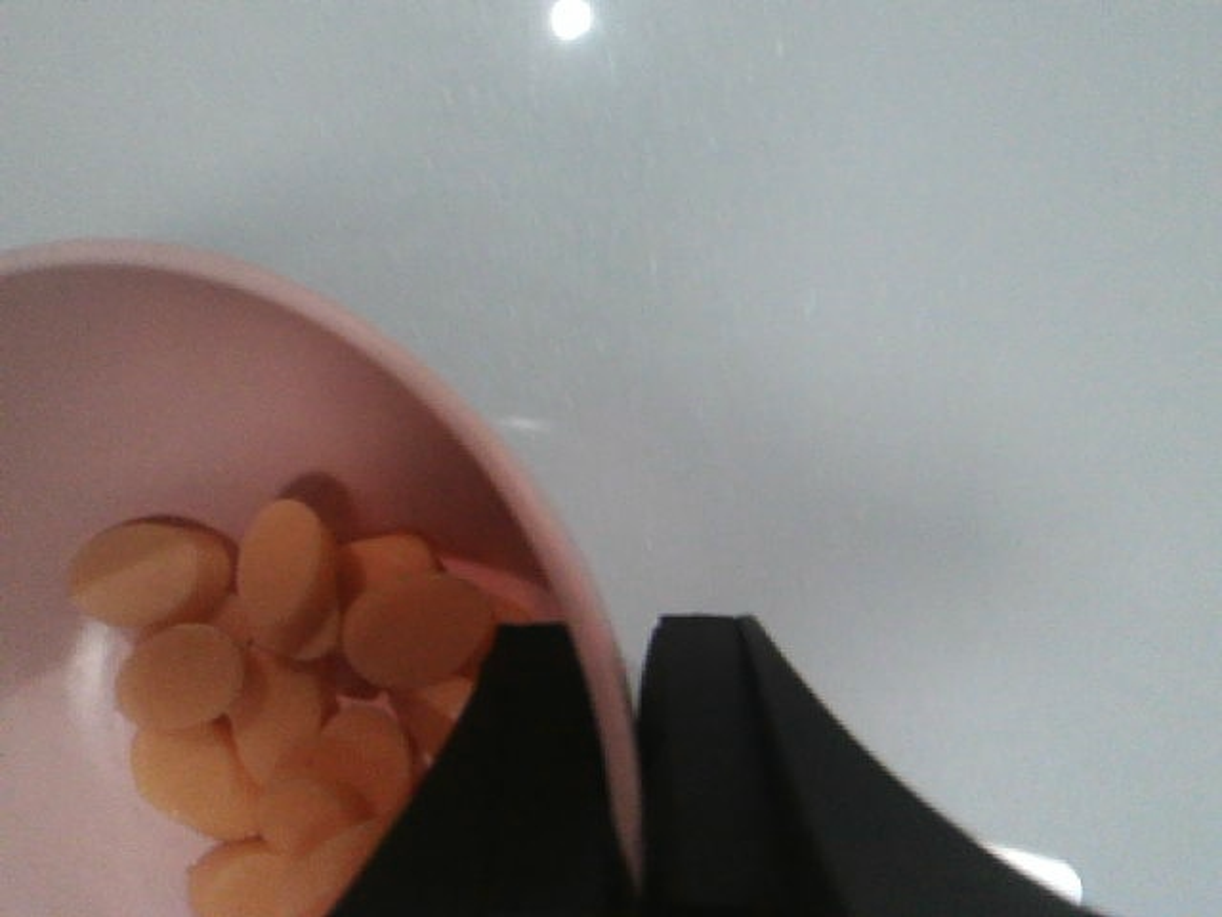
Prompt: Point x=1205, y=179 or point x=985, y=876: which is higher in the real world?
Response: point x=985, y=876

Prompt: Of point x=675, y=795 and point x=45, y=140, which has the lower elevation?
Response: point x=45, y=140

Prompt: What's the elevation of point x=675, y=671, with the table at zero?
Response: approximately 8.6 centimeters

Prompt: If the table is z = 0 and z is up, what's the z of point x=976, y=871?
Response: approximately 11.6 centimeters

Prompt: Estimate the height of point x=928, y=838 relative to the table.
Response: approximately 11.2 centimeters

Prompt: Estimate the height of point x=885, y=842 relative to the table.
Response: approximately 11.4 centimeters

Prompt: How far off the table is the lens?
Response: approximately 19.1 centimeters

